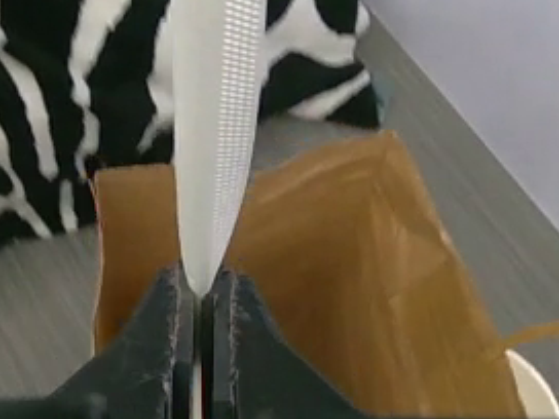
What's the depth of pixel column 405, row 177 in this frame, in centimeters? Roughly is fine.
32 cm
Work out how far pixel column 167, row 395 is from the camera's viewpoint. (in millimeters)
87 mm
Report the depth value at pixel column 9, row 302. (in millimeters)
572 mm
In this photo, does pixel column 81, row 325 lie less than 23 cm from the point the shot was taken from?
No
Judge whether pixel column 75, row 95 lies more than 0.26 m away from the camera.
Yes
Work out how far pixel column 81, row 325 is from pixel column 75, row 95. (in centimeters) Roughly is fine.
17 cm
